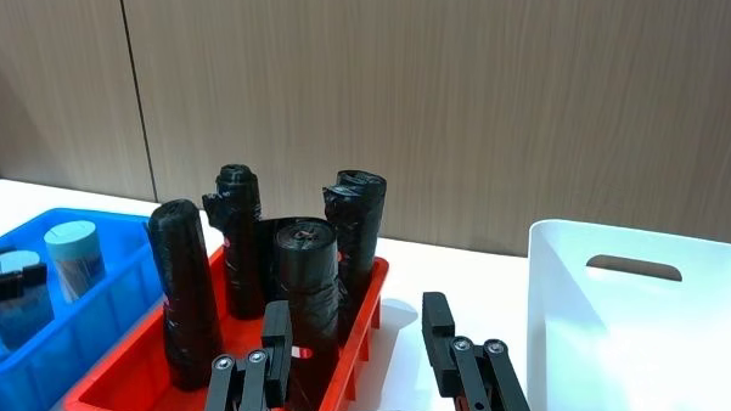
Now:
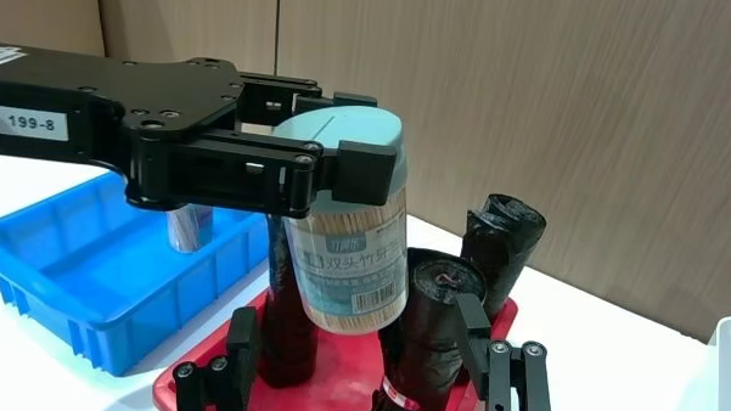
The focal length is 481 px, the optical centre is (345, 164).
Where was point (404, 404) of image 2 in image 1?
[299, 354]
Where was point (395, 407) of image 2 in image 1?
[294, 361]
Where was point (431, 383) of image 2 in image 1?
[314, 326]
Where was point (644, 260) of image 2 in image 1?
[488, 207]
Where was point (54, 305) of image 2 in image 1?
out of view
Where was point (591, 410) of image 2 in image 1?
[468, 332]
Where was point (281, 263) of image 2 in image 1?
[167, 266]
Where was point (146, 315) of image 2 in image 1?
[48, 358]
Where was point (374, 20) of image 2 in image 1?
[222, 58]
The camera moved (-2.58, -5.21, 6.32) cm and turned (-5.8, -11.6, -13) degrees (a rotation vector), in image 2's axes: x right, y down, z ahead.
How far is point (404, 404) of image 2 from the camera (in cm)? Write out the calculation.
In image 1: (299, 354)
Lens distortion: small
With the camera's turn undone = (299, 354) rotated by (5.8, 11.6, 13) degrees = (361, 295)
Parallax in y = 295 - 404 = -109 px
Pixels from centre = 295 - 164 = 131 px
Depth = (focal length * move down - pixels from centre * move ahead) / parallax = (481 * (-5.21) - 131 * 6.32) / (-109) = (-2506.01 - 827.92) / (-109) = -3333.93 / (-109) = 30.6 cm
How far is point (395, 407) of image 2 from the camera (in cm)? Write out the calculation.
In image 1: (294, 361)
Lens distortion: small
With the camera's turn undone = (294, 361) rotated by (5.8, 11.6, 13) degrees = (355, 300)
Parallax in y = 300 - 407 = -107 px
Pixels from centre = 300 - 164 = 136 px
Depth = (focal length * move down - pixels from centre * move ahead) / parallax = (481 * (-5.21) - 136 * 6.32) / (-107) = (-2506.01 - 859.52) / (-107) = -3365.53 / (-107) = 31.5 cm
